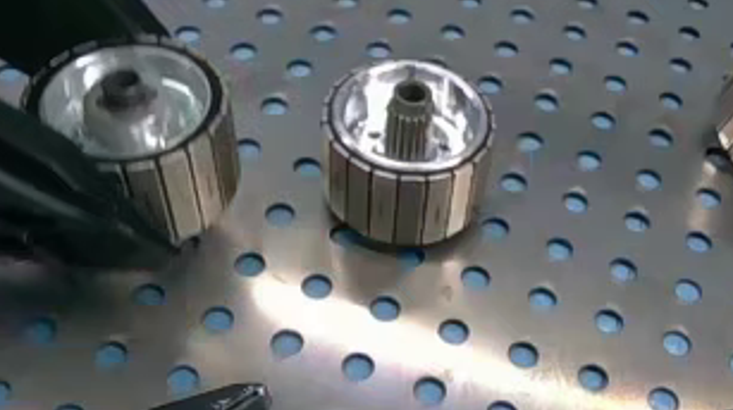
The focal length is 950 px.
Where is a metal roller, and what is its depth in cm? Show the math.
Location: (409, 127)
Endpoints: (409, 63), (409, 244)
Size in pixels = 244 - 63 = 181 px
True size ≈ 4.2 cm
Distance from the camera = focal length * true size / size in pixels = 950 * 4.2 / 181 = 22.0 cm
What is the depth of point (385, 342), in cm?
20.7
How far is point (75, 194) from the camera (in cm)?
16.8
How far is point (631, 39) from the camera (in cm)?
28.2
